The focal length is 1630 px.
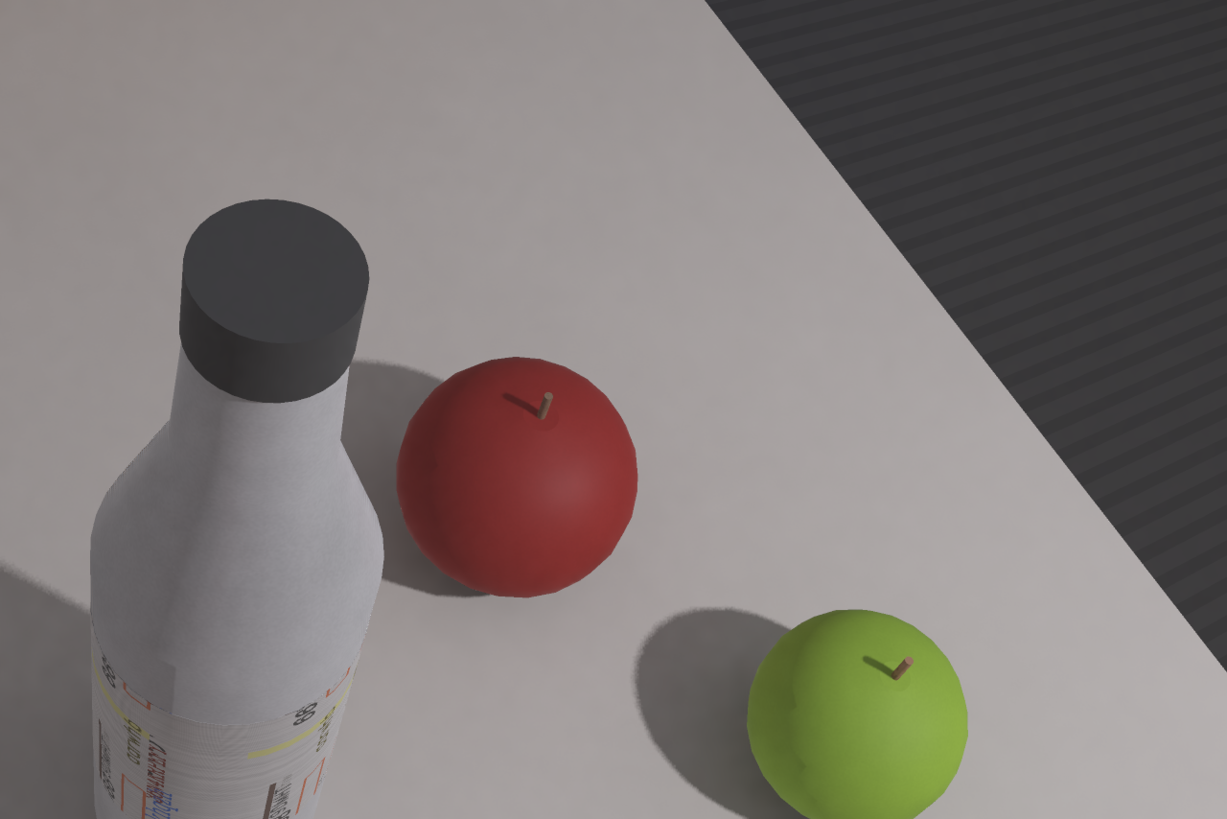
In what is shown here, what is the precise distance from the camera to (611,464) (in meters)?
0.471

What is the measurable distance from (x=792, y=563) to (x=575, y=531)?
0.344 feet

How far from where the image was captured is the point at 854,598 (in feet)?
1.769

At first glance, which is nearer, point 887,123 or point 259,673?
point 259,673

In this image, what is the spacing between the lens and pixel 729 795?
48.8cm

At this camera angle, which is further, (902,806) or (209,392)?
(902,806)

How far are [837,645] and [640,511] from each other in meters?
0.099

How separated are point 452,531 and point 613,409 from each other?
62mm

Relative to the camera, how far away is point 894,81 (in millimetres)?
1953

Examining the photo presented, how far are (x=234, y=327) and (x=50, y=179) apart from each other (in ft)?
1.082

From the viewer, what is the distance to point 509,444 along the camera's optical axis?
46.0 cm

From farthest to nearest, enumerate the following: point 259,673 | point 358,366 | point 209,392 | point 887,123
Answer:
point 887,123 → point 358,366 → point 259,673 → point 209,392

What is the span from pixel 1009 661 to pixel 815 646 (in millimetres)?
108

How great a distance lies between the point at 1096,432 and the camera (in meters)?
1.714

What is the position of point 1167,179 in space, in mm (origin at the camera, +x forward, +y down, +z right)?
(1977, -279, 673)

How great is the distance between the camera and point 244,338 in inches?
10.13

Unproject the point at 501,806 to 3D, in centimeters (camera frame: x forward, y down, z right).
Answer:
(46.8, 11.4, -3.2)

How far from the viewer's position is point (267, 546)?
0.305 metres

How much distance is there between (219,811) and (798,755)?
162 millimetres

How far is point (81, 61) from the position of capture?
23.06 inches

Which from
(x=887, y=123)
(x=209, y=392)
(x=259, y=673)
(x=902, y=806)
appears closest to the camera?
(x=209, y=392)

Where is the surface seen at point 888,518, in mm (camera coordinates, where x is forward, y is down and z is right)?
(561, 38, 95)

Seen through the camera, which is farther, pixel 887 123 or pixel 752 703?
pixel 887 123
